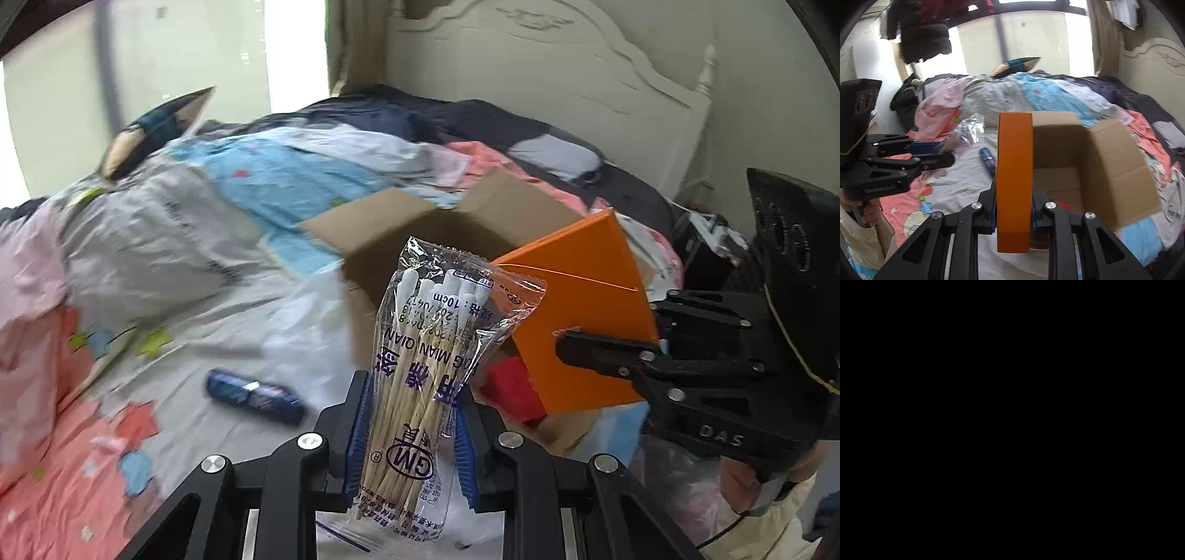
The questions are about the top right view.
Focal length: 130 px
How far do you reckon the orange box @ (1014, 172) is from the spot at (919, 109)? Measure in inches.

30.8 in

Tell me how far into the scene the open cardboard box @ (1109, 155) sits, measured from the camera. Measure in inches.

7.9 in

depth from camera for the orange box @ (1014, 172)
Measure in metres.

0.079 m

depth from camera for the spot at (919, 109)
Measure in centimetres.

59.9 cm

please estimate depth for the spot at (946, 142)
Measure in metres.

0.135 m

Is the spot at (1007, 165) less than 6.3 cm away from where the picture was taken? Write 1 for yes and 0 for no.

0

